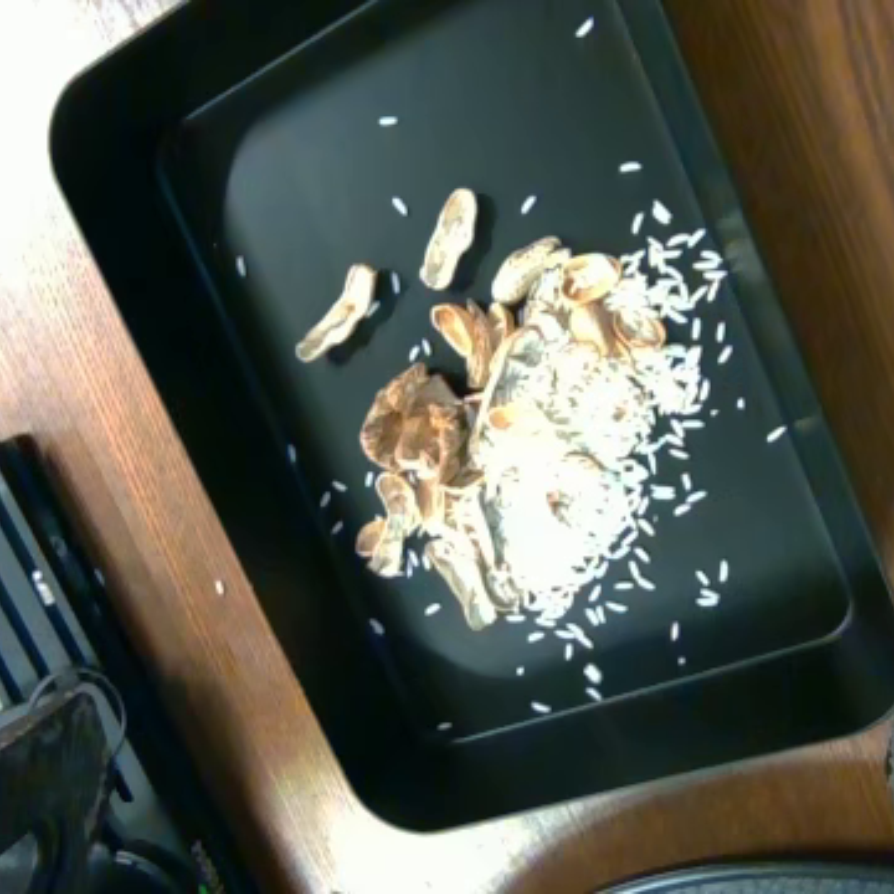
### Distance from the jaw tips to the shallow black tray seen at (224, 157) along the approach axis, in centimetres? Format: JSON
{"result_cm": 22.3}

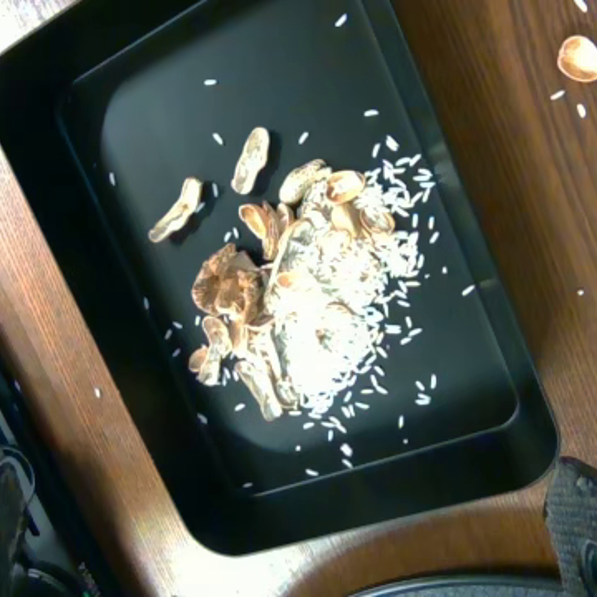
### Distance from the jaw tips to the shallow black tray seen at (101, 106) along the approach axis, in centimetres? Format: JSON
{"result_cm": 22.4}

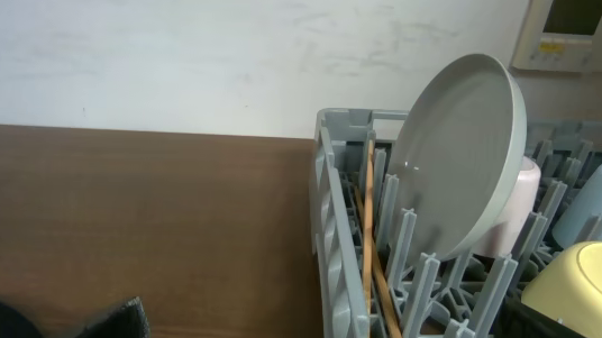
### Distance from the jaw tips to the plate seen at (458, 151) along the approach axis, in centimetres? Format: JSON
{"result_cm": 23.0}

